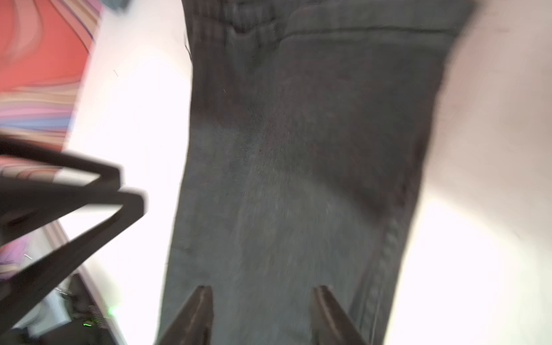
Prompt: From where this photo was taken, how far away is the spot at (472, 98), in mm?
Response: About 150 millimeters.

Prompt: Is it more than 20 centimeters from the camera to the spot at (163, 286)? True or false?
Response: True.

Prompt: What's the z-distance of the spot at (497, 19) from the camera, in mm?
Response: About 145 millimeters.

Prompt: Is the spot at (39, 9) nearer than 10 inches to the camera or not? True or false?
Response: False.

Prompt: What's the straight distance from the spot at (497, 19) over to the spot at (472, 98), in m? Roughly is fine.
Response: About 0.05 meters.

